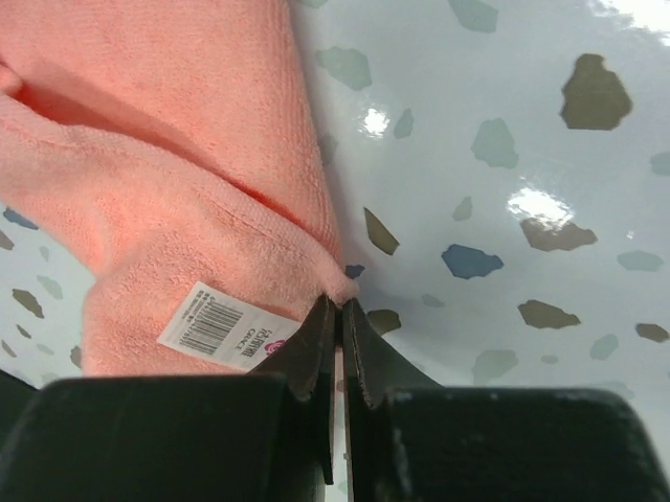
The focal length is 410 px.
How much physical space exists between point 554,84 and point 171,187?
11.6 centimetres

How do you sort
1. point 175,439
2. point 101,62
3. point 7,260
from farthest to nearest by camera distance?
point 7,260
point 101,62
point 175,439

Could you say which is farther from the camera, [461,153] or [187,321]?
[187,321]

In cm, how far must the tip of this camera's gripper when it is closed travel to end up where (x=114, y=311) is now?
8.4

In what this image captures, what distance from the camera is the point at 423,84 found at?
111 millimetres

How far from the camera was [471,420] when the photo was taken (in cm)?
3.2

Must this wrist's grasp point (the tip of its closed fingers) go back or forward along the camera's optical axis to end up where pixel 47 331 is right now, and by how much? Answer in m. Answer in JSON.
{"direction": "forward", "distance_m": 0.072}

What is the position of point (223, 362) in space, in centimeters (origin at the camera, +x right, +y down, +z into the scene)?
(-4.6, 4.1, 15.9)

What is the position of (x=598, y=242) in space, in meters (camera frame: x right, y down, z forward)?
(0.075, -0.004, 0.120)

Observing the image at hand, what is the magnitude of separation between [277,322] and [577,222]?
0.103 meters

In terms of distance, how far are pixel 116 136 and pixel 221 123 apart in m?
0.034

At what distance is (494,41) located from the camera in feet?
0.332

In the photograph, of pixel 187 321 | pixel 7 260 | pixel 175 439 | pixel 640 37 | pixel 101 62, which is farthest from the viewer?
pixel 7 260

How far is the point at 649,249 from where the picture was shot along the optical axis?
0.117 m

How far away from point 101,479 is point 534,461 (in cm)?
3.1

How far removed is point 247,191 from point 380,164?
0.043 metres

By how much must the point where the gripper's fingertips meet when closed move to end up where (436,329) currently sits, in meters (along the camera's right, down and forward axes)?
(0.035, 0.009, 0.002)

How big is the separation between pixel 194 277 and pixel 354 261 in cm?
5.6

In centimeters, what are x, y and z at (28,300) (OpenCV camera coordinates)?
(-16.3, 2.2, 21.1)

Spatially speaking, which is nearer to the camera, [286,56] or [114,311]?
[286,56]

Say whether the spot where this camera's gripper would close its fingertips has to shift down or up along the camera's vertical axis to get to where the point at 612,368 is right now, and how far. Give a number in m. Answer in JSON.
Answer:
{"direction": "down", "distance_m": 0.020}

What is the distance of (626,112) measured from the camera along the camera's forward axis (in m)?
0.101

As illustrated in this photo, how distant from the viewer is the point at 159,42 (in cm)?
12.0

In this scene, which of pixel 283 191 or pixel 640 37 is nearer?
pixel 640 37

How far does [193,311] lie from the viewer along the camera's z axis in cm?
14.7

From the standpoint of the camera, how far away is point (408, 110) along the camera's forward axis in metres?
0.115

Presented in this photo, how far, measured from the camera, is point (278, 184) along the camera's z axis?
128 millimetres
